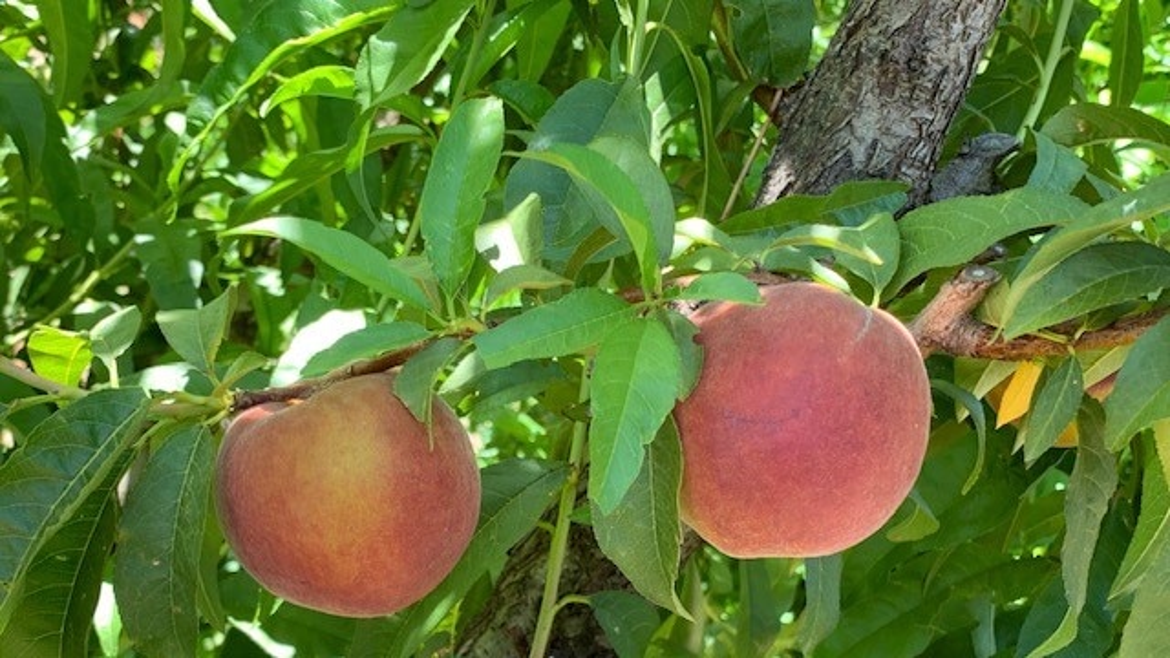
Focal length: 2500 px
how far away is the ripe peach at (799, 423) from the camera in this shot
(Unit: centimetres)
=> Around 66.6 cm.
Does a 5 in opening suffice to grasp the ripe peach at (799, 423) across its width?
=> yep
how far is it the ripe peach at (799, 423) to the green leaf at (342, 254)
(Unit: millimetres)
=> Roughly 134 mm in a straight line.
